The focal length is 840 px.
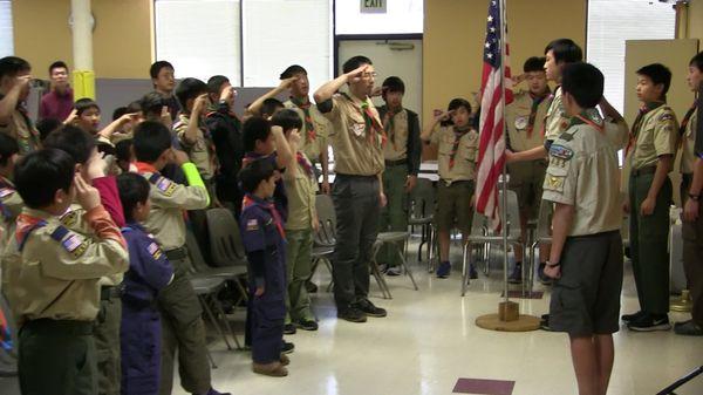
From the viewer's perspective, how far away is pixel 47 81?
26.4 ft

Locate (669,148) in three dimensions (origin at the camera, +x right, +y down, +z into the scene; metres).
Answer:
(1.99, -0.31, 5.25)

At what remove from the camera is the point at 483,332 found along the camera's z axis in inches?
214

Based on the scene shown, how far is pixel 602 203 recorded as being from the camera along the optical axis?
355cm

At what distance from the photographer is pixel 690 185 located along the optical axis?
516 centimetres

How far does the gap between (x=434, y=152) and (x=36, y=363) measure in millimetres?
7240

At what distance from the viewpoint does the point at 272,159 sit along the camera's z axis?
15.4ft

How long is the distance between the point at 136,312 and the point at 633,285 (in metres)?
4.69

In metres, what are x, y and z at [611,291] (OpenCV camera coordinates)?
(1.13, 0.41, 3.64)

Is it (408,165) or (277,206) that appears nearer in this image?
(277,206)

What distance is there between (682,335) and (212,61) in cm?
706

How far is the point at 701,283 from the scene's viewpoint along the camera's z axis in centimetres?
491

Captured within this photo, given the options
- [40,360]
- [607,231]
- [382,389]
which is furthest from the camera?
[382,389]

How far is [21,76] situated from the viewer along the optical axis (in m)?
4.66

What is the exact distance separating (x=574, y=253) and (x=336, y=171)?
92.9 inches

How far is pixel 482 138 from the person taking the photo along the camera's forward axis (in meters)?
5.73

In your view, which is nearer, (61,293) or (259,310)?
(61,293)

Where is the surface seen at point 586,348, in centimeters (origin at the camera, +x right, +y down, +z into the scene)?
(102, 65, 363)

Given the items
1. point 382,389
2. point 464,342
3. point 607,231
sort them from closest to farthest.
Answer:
1. point 607,231
2. point 382,389
3. point 464,342

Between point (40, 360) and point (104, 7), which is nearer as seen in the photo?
point (40, 360)

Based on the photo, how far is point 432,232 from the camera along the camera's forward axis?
7.97 metres

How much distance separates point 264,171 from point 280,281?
23.4 inches

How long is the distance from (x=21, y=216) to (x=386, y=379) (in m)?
2.35
